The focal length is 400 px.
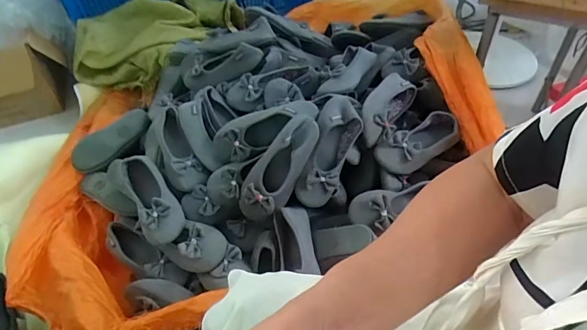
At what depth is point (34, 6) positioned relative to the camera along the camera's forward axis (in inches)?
61.24

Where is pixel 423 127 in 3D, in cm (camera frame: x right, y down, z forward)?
(31.1, -8.9, 95.7)

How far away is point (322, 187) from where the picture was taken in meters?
0.844

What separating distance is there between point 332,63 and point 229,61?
0.316m

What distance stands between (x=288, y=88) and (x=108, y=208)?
1.878ft

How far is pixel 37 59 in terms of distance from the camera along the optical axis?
4.966 ft

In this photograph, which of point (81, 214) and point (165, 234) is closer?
point (165, 234)

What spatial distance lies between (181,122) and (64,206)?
386mm

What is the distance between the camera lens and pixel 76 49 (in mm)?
1601

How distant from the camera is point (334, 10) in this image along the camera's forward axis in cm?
155.4

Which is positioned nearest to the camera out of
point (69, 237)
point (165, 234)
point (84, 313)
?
point (84, 313)

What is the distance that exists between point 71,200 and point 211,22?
37.11 inches

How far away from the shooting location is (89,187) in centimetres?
111.5

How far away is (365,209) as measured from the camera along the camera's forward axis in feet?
2.682

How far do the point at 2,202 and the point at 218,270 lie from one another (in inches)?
29.86

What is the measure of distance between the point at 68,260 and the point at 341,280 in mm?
759

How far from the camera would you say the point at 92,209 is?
108.4cm

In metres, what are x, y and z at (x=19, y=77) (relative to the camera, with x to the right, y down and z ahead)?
(-1.029, -0.328, 1.497)

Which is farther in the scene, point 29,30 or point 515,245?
point 29,30

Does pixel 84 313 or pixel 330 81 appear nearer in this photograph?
pixel 84 313

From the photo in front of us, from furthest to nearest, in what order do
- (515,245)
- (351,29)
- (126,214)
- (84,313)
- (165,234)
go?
(351,29)
(126,214)
(165,234)
(84,313)
(515,245)

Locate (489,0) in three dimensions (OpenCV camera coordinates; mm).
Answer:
(463, -388, 941)

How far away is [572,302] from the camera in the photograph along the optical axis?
19.5 centimetres
